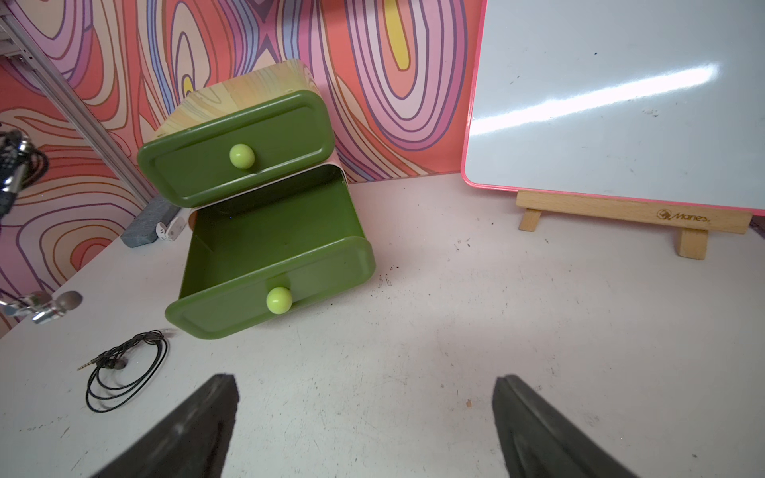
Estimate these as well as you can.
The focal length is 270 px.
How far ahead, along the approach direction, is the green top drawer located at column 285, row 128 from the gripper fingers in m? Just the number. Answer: 0.253
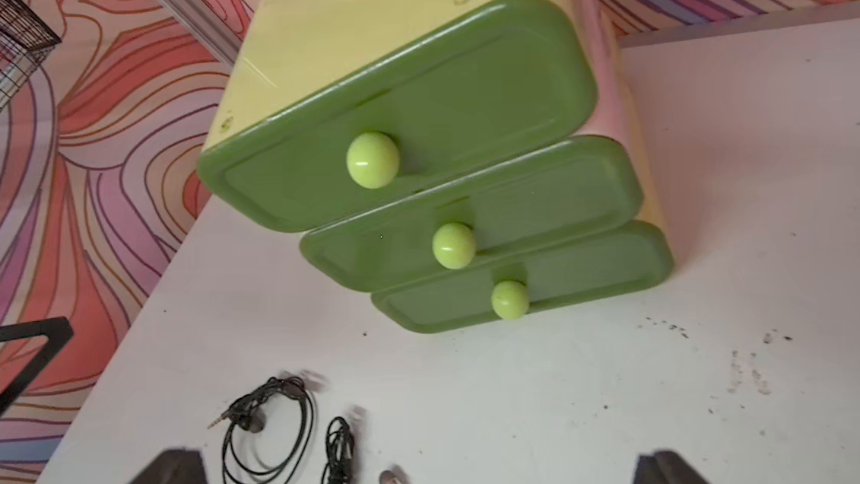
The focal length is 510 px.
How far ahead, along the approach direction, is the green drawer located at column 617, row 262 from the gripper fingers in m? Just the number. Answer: 0.194
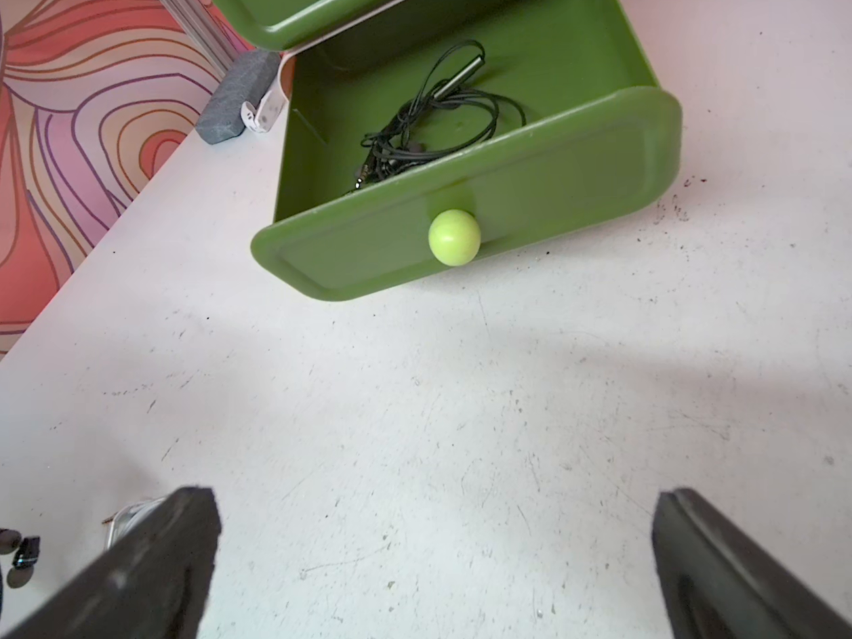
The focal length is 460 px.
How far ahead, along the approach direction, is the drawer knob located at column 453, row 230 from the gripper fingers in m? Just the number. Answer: 0.130
